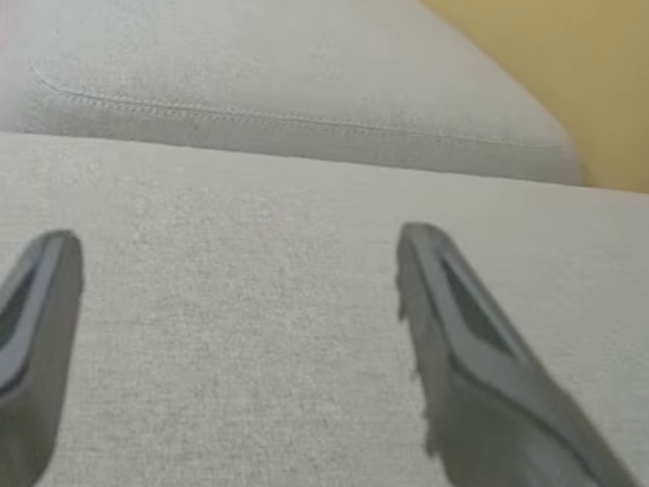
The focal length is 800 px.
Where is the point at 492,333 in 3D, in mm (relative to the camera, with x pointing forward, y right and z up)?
(88, 17, -9)

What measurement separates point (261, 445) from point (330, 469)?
25 mm

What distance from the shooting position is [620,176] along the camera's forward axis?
0.822 m

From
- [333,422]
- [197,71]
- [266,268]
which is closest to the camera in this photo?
[333,422]

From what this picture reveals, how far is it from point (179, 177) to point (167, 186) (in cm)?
1.5

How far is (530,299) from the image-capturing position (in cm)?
40.5

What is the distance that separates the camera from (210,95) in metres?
0.672

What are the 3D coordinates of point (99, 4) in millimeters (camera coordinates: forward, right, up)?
(769, -225, 240)

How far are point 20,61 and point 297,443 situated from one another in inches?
20.87

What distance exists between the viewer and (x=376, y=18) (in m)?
0.930

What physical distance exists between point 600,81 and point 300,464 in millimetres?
677

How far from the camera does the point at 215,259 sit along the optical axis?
37.5 cm

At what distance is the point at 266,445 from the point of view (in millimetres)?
286

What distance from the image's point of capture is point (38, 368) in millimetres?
82

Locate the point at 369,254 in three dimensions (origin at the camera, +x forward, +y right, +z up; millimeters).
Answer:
(412, 22, -5)

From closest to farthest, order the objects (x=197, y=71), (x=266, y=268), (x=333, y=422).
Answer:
(x=333, y=422)
(x=266, y=268)
(x=197, y=71)

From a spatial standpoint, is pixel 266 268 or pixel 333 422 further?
pixel 266 268

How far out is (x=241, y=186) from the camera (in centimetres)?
46.0

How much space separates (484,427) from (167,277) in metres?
0.286

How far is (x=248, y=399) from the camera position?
0.301m

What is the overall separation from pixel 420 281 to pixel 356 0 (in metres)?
0.943

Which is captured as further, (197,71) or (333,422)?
(197,71)
